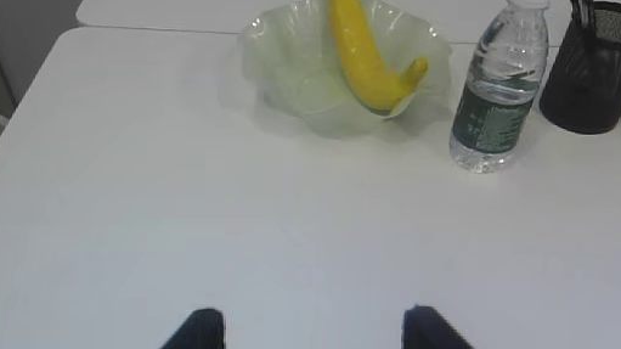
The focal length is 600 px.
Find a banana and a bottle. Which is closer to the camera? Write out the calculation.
Banana: at (379, 88), depth ≈ 58.2 cm
Bottle: at (506, 69), depth ≈ 48.6 cm
Comparison: 48.6 < 58.2
Closer: bottle
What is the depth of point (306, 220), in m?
0.506
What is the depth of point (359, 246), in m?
0.489
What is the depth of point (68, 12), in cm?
130.6
